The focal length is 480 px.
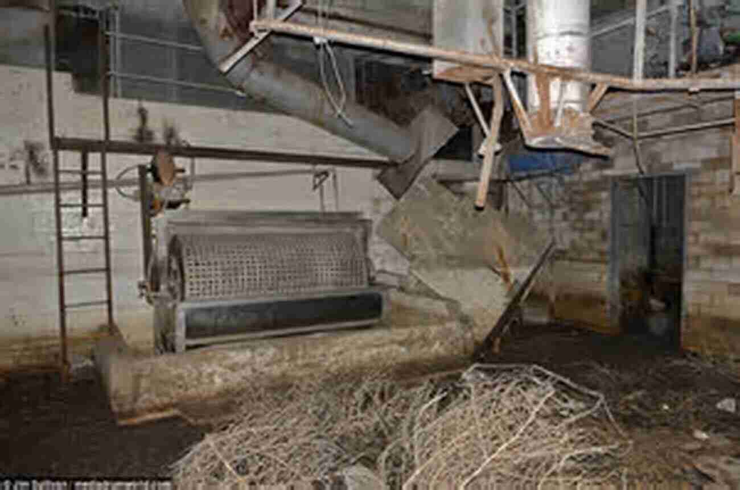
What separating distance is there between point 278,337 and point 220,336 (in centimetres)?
58

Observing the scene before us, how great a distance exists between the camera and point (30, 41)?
5.20 meters

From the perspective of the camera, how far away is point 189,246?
4512 millimetres

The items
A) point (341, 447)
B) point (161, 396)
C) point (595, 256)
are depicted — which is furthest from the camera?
point (595, 256)

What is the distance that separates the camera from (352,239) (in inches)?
214

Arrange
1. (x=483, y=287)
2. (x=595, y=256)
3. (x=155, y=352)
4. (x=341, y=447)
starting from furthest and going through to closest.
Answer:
(x=595, y=256) → (x=483, y=287) → (x=155, y=352) → (x=341, y=447)

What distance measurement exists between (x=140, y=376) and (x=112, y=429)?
0.43 meters

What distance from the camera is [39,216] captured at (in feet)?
17.3

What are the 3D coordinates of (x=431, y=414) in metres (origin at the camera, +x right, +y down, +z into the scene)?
(0.31, 0.87, 2.45)

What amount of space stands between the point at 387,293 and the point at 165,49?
4152 millimetres

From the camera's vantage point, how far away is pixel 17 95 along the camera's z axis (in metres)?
5.14

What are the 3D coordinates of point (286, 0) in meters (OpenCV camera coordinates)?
(-0.91, -2.65, 5.17)

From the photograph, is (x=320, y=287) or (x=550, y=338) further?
(x=550, y=338)

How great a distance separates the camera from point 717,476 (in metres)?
3.00

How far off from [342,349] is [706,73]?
16.1 ft

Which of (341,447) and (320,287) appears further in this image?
(320,287)

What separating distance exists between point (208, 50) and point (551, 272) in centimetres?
610

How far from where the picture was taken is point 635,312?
23.7 feet

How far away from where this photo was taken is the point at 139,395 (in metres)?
3.92

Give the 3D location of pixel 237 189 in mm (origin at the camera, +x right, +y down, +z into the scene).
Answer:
(-1771, -740, 6379)

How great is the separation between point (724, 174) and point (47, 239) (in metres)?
7.73

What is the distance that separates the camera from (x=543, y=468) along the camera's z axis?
2082 millimetres
